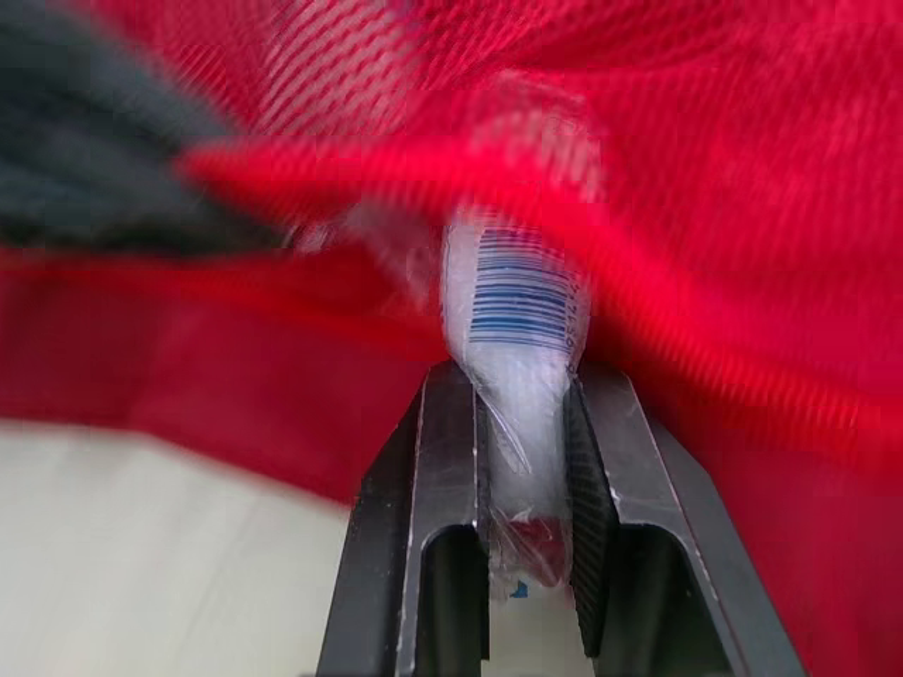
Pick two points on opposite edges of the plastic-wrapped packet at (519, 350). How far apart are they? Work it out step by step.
Real span ≈ 4.8 cm
Edge pixels: (510, 220), (535, 581)
Span in pixels = √((535 - 510)² + (581 - 220)²) = 362 px
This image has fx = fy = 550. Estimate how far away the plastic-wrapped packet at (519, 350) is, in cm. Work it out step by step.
Depth = focal length × real span / span in pixels = 550 × 4.8 / 362 = 7.3 cm
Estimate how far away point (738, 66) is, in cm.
7.6
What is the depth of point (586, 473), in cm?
6.6
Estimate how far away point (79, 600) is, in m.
0.123
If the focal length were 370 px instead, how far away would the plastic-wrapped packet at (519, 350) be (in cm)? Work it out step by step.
Depth = focal length × real span / span in pixels = 370 × 4.8 / 362 = 4.9 cm
